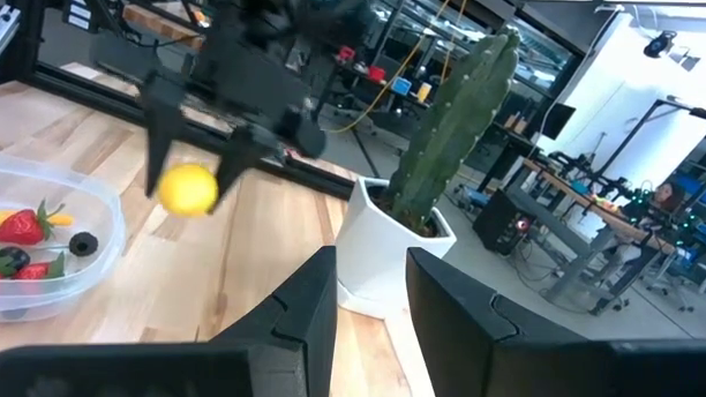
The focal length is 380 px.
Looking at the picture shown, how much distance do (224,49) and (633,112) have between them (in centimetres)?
544.8

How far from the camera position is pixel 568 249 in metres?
3.57

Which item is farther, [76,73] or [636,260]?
[636,260]

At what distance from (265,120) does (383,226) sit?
0.672ft

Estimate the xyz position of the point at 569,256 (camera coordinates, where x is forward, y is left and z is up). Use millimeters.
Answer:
(3525, -2012, -542)

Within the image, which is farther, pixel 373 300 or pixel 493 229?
pixel 493 229

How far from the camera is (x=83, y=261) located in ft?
1.14

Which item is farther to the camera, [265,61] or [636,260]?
[636,260]

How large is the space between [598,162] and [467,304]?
4.89 m

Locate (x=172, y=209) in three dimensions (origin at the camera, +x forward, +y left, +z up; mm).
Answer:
(261, 127, -8)

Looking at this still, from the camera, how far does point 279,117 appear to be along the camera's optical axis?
26.8cm

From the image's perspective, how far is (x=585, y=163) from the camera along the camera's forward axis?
356.4 cm

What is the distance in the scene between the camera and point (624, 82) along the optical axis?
14.730ft

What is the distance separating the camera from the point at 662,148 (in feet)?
12.82

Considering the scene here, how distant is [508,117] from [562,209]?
151.4 cm

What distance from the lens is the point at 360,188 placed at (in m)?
0.47

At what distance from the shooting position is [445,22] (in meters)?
4.43
